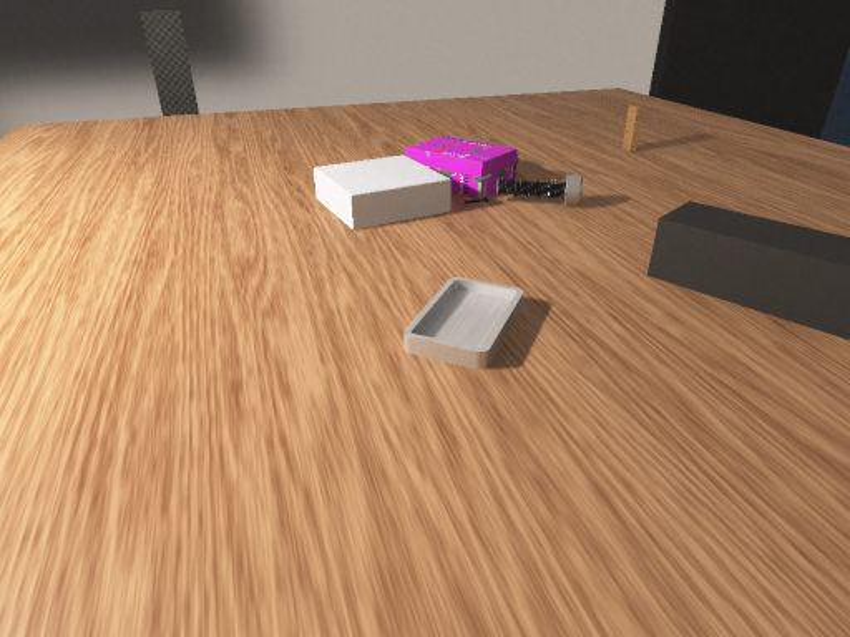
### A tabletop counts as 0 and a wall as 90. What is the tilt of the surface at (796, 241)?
~0 degrees

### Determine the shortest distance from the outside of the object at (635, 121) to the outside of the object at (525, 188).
~23 centimetres

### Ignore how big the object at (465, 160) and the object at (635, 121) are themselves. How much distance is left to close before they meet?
~22 centimetres

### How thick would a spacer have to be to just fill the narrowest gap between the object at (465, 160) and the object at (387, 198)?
~1 centimetre

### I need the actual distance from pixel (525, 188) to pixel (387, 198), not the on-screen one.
~15 centimetres

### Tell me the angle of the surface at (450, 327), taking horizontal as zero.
~0 degrees

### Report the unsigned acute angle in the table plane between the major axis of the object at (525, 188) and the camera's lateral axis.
~10 degrees

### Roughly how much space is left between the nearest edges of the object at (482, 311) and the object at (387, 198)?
~15 centimetres

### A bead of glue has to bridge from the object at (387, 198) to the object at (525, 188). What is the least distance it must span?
~5 centimetres

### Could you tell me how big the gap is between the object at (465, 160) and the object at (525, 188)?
~1 centimetre

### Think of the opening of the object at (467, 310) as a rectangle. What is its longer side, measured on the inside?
~8 centimetres

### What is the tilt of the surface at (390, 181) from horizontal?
~2 degrees

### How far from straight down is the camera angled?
~60 degrees

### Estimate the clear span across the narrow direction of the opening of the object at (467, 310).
~5 centimetres

